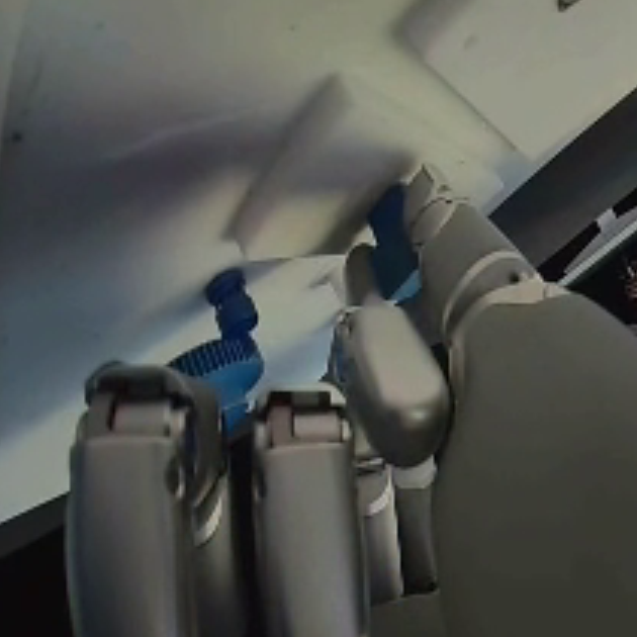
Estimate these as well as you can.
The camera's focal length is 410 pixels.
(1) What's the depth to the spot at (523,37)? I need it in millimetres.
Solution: 91 mm or so.
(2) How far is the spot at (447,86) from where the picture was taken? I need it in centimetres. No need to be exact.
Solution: It's 11 cm away.
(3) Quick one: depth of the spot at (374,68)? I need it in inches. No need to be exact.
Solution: 4 in or so.
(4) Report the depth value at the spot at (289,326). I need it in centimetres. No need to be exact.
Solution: That's 21 cm.
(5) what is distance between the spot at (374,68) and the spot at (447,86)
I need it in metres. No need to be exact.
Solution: About 0.03 m.
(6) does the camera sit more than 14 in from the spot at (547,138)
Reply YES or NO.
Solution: NO
